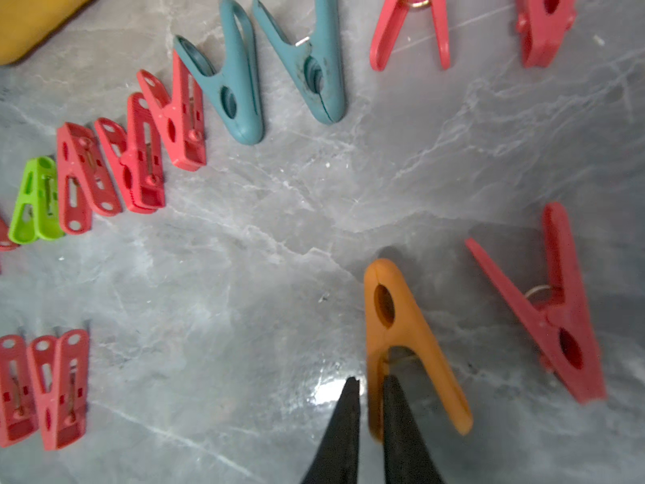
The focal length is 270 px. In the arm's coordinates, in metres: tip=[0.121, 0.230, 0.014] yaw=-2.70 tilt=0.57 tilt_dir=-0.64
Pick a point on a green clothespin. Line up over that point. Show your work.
Green clothespin: at (43, 215)
Going straight down, the gripper lands at: (372, 376)
Offset right in the image ≈ -0.192 m
Offset up in the image ≈ 0.062 m
Image right, in the arm's axes = (cos(yaw), sin(yaw)) = (cos(-2.70), sin(-2.70)) = (-0.904, -0.427)
Image up, in the arm's axes = (-sin(yaw), cos(yaw)) = (0.427, -0.904)
Move = offset right * image right + offset up * image up = -0.192 * (-0.904, -0.427) + 0.062 * (0.427, -0.904) = (0.200, 0.026) m
Goal = tip + move = (0.121, 0.230) + (0.200, 0.026) = (0.321, 0.256) m
Length of the move = sqrt(0.200^2 + 0.026^2) = 0.202 m
Lined up before the move (within 0.02 m)? 0.202 >= 0.02, so no
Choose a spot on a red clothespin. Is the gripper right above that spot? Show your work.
Red clothespin: at (557, 321)
Going straight down, the gripper lands at: (372, 376)
Offset right in the image ≈ 0.058 m
Offset up in the image ≈ 0.028 m
Image right, in the arm's axes = (cos(yaw), sin(yaw)) = (cos(-2.70), sin(-2.70)) = (-0.904, -0.427)
Image up, in the arm's axes = (-sin(yaw), cos(yaw)) = (0.427, -0.904)
Move = offset right * image right + offset up * image up = 0.058 * (-0.904, -0.427) + 0.028 * (0.427, -0.904) = (-0.040, -0.050) m
Goal = tip + move = (0.121, 0.230) + (-0.040, -0.050) = (0.081, 0.180) m
Length of the move = sqrt((-0.040)^2 + (-0.050)^2) = 0.064 m
Lined up (within 0.02 m)? 0.064 >= 0.02, so no
